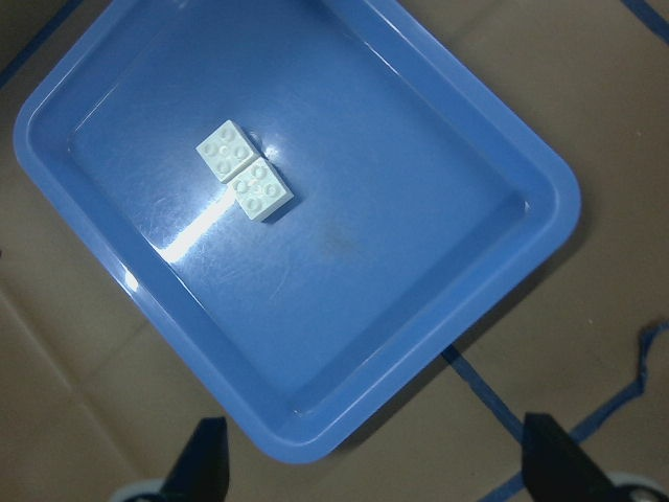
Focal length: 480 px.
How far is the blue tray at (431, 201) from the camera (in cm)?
31.9
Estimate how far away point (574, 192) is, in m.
0.28
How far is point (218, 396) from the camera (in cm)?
32.1
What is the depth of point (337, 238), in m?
0.34
